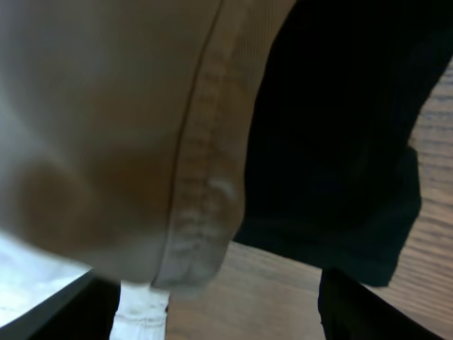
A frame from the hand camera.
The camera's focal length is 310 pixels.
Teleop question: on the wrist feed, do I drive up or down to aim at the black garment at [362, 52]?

Up.

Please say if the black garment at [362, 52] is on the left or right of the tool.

Right.

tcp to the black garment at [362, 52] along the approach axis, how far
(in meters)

0.046 meters.

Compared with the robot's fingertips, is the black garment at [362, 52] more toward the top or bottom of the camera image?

Top.

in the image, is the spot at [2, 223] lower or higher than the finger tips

Higher.

